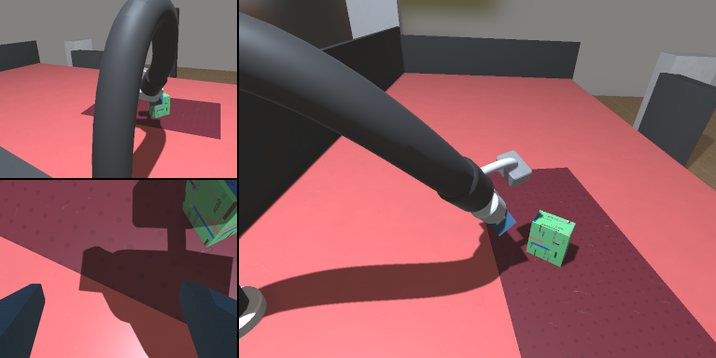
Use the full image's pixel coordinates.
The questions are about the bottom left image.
From this vantage point, how far off is point <1, 246>?
(1) 13.6 centimetres (2) 23.3 centimetres
-> (2) 23.3 centimetres
I want to know how far point <60, 271> is from the camera.
(1) 45.4 centimetres (2) 20.8 centimetres
-> (2) 20.8 centimetres
Find the depth of point <95, 272>.
(1) 91.6 centimetres (2) 19.7 centimetres (3) 197.3 centimetres (4) 42.5 centimetres
-> (2) 19.7 centimetres
Next, the distance between point <162, 287> and point <161, 291>. In centimeters, please.
-> 0.4 centimetres
